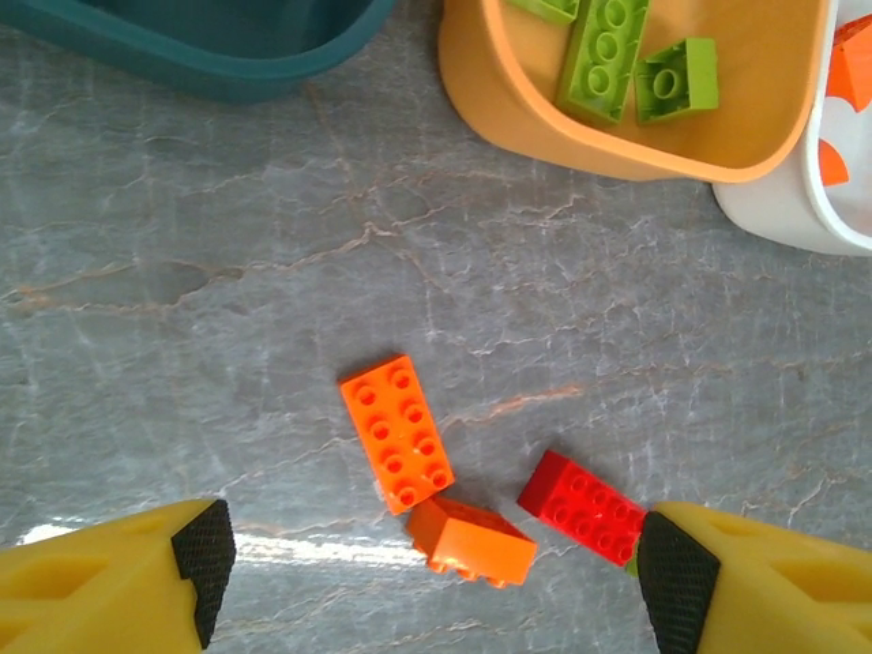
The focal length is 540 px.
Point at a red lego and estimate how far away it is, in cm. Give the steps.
Position in the image: (564, 496)
Opposite edges: (569, 536), (601, 483)
Size in pixels = √((601 − 569)² + (536 − 483)²) = 62 px
Physical size ≈ 2.9 cm
Distance from the camera = focal length × physical size / size in pixels = 540 × 2.9 / 62 = 25.3 cm
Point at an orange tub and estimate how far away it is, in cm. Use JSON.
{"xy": [500, 53], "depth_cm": 17.1}
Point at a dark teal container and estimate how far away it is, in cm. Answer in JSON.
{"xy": [274, 34], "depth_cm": 20.1}
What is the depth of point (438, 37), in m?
0.231
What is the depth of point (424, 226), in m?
0.235
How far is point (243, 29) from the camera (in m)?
0.197
